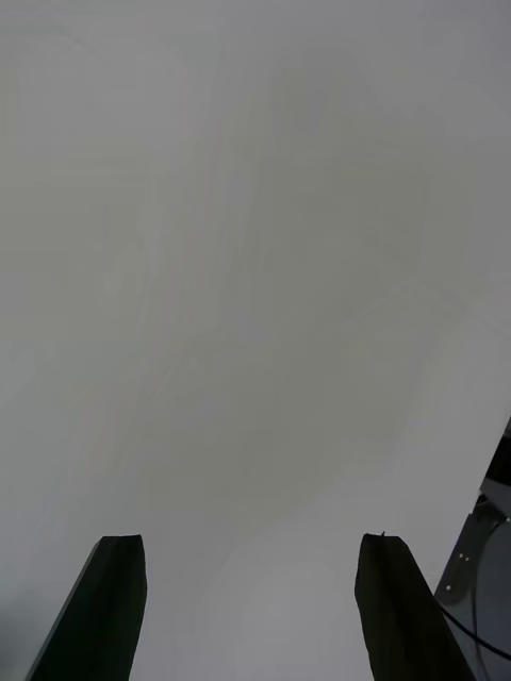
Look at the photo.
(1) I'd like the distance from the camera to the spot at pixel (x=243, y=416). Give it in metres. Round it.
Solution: about 0.35 metres
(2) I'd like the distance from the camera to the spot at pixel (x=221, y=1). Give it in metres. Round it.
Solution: about 0.38 metres
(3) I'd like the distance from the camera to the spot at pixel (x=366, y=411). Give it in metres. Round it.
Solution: about 0.37 metres
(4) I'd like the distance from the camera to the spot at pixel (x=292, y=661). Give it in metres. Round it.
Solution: about 0.34 metres
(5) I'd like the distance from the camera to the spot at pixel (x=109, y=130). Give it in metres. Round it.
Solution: about 0.34 metres
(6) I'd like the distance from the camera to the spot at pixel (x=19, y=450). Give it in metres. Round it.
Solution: about 0.31 metres
